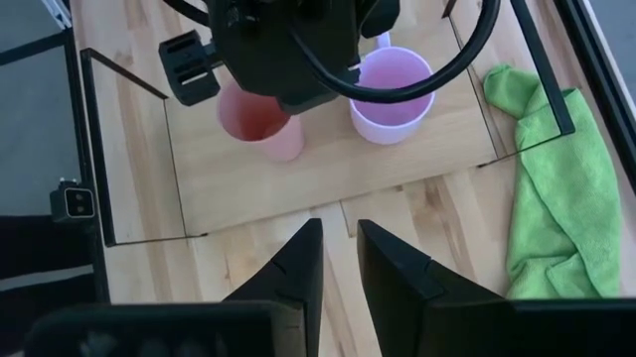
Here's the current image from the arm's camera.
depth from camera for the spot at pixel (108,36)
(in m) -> 0.533 meters
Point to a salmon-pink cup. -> (260,121)
